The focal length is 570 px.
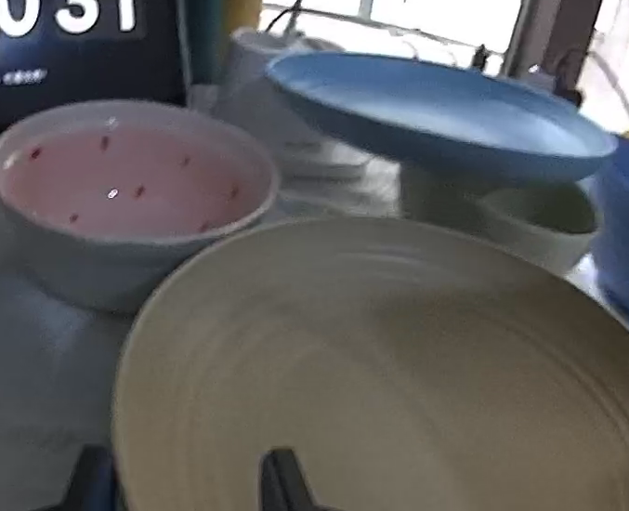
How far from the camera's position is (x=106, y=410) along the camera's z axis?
188 mm

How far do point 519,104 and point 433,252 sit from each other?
0.186 meters

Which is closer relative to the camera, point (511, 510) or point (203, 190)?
point (511, 510)

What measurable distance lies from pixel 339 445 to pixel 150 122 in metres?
0.184

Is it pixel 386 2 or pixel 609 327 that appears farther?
pixel 386 2

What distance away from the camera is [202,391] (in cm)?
15.7

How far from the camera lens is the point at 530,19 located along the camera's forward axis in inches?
22.93

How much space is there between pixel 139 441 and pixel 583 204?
280 millimetres

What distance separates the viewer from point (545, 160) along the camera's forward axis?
8.87 inches

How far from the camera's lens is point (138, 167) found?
0.908 ft

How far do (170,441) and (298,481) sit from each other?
0.049 metres

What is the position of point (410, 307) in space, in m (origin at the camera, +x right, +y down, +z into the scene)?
(0.037, 0.019, 0.215)

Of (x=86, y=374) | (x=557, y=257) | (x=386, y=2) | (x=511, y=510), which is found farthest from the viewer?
(x=386, y=2)

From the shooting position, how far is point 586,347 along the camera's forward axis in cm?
20.7

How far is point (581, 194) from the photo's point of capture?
0.311 meters

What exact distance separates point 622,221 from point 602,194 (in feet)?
0.075

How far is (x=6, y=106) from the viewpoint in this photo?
296 millimetres

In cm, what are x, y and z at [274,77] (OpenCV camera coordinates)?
(-1.7, -8.8, 27.3)

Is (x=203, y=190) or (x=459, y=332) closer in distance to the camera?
(x=459, y=332)

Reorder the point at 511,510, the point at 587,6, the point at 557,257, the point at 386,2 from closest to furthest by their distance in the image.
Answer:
the point at 511,510
the point at 557,257
the point at 587,6
the point at 386,2

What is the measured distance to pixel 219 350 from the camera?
0.558 ft

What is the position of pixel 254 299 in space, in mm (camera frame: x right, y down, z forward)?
(-20, 15, 187)
